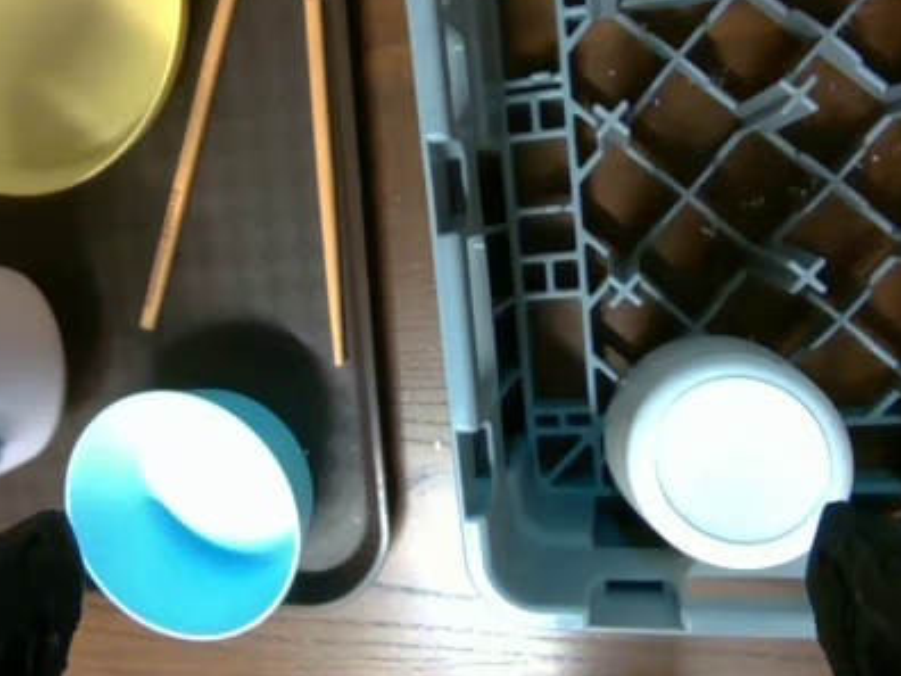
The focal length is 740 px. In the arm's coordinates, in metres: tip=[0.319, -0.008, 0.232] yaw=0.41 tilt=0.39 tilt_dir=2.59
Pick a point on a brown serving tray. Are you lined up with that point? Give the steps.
Brown serving tray: at (242, 338)
Going straight down, the gripper lands at: (556, 323)
Offset right in the image ≈ -0.154 m
Offset up in the image ≈ -0.013 m
Image right, in the arm's axes = (cos(yaw), sin(yaw)) = (cos(0.41), sin(0.41)) = (0.917, 0.399)
Image up, in the arm's axes = (-sin(yaw), cos(yaw)) = (-0.399, 0.917)
Move = offset right × image right + offset up × image up = -0.154 × (0.917, 0.399) + (-0.013) × (-0.399, 0.917) = (-0.136, -0.073) m
New position = tip + move = (0.319, -0.008) + (-0.136, -0.073) = (0.183, -0.081) m
Length of the move = √((-0.136)² + (-0.073)²) = 0.154 m
Lined up (within 0.02 m)? 0.154 ≥ 0.02, so no
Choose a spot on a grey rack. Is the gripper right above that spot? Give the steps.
Grey rack: at (817, 171)
Going straight down, the gripper lands at: (556, 323)
Offset right in the image ≈ 0.099 m
Offset up in the image ≈ 0.064 m
Image right, in the arm's axes = (cos(yaw), sin(yaw)) = (cos(0.41), sin(0.41)) = (0.917, 0.399)
Image up, in the arm's axes = (-sin(yaw), cos(yaw)) = (-0.399, 0.917)
Move = offset right × image right + offset up × image up = 0.099 × (0.917, 0.399) + 0.064 × (-0.399, 0.917) = (0.065, 0.098) m
New position = tip + move = (0.319, -0.008) + (0.065, 0.098) = (0.384, 0.090) m
Length of the move = √(0.065² + 0.098²) = 0.118 m
Lined up (within 0.02 m)? 0.118 ≥ 0.02, so no
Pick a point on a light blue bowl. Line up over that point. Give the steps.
Light blue bowl: at (192, 586)
Going straight down, the gripper lands at: (556, 323)
Offset right in the image ≈ -0.172 m
Offset up in the image ≈ -0.132 m
Image right, in the arm's axes = (cos(yaw), sin(yaw)) = (cos(0.41), sin(0.41)) = (0.917, 0.399)
Image up, in the arm's axes = (-sin(yaw), cos(yaw)) = (-0.399, 0.917)
Move = offset right × image right + offset up × image up = -0.172 × (0.917, 0.399) + (-0.132) × (-0.399, 0.917) = (-0.105, -0.190) m
New position = tip + move = (0.319, -0.008) + (-0.105, -0.190) = (0.214, -0.198) m
Length of the move = √((-0.105)² + (-0.190)²) = 0.217 m
Lined up before moving (within 0.02 m)? 0.217 ≥ 0.02, so no
